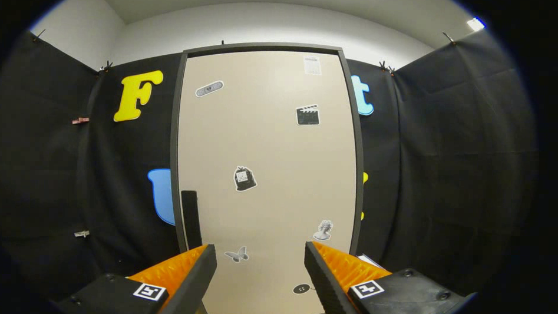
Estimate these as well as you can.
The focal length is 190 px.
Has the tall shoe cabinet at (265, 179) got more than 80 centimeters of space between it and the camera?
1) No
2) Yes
1
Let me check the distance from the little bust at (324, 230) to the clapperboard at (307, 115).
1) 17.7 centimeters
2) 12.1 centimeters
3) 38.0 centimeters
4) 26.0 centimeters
4
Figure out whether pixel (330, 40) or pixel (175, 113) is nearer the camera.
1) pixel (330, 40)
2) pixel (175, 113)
2
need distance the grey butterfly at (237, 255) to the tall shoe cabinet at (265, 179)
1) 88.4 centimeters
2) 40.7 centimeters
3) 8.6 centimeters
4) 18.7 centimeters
4
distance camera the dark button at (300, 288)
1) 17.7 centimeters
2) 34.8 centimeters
2
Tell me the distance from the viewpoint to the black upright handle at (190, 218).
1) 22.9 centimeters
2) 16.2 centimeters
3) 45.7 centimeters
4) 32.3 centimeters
4
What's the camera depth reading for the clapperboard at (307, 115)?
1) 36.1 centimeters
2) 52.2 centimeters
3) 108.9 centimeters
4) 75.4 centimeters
1
